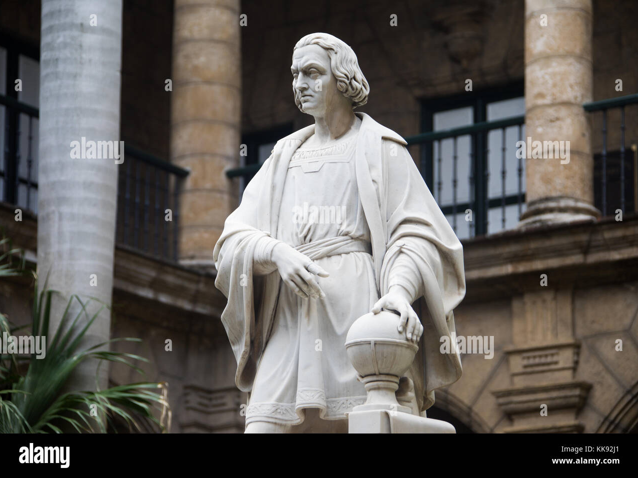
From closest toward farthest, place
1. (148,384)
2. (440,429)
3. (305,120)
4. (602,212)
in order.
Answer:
(440,429) → (148,384) → (602,212) → (305,120)

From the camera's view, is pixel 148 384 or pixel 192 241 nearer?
pixel 148 384

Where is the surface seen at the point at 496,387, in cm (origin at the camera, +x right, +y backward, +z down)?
(151, -1318, 126)

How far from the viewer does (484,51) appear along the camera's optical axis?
16250 millimetres

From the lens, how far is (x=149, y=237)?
1700 cm

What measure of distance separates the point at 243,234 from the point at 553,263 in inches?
295

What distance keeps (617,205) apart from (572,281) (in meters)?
1.99

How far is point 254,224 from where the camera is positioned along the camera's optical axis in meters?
5.80

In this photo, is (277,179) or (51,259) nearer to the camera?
(277,179)

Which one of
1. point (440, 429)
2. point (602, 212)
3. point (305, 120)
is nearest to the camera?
point (440, 429)

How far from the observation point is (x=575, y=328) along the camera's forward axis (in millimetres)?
12882

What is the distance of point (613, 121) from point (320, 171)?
970 cm

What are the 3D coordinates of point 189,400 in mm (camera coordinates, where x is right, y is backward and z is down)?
(-1214, -14547, 1516)

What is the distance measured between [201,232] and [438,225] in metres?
9.11

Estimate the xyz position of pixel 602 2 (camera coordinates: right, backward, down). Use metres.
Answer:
(2.82, -15.44, -2.35)

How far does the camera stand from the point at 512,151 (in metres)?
15.6

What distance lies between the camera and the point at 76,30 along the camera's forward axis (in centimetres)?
1157

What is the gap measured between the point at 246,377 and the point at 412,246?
78 centimetres

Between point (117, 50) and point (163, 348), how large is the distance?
3.48 meters

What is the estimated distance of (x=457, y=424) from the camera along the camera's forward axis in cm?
1440

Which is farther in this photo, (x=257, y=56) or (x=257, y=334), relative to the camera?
(x=257, y=56)

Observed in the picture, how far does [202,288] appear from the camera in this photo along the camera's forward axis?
1427 cm
